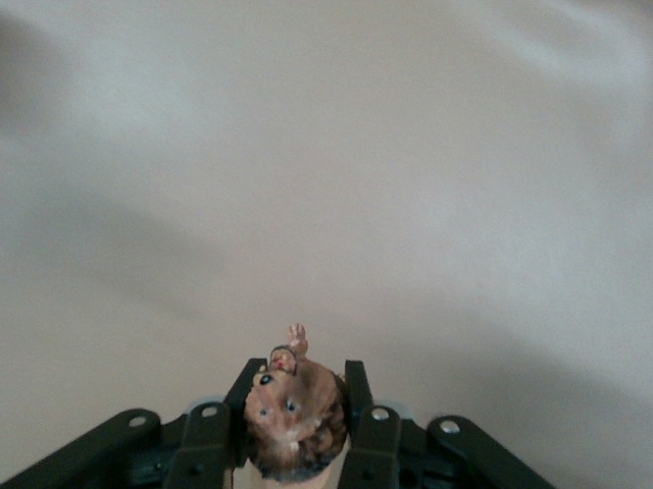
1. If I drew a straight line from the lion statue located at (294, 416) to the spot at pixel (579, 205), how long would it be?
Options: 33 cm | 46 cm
46 cm
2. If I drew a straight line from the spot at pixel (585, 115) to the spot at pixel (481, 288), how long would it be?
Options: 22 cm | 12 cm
22 cm
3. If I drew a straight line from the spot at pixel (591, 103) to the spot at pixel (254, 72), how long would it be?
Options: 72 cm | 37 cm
37 cm
